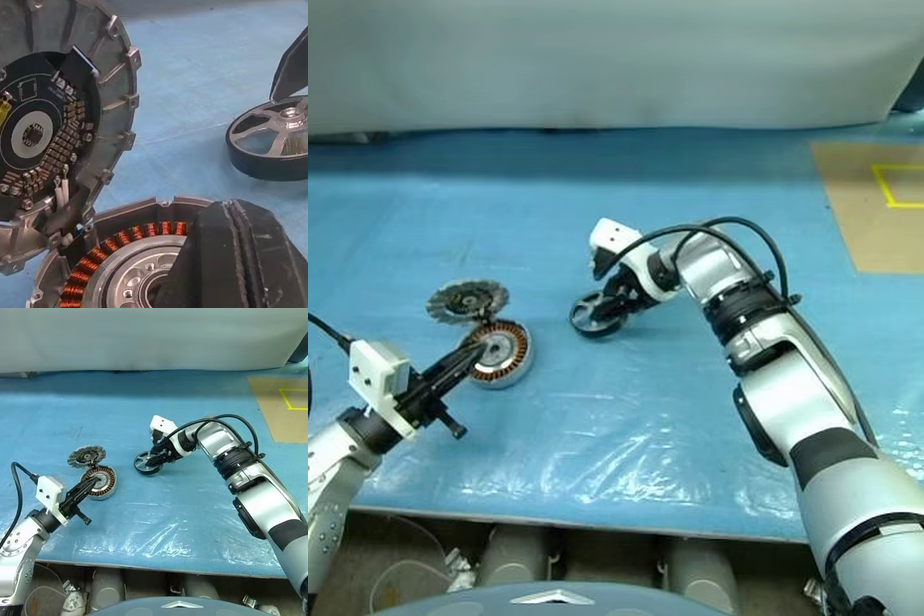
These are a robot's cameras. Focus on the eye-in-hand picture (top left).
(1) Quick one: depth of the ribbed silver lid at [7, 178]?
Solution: 124 millimeters.
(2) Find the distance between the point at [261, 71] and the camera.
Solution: 362 millimeters.
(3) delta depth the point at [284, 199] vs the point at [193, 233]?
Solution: 130 millimeters.
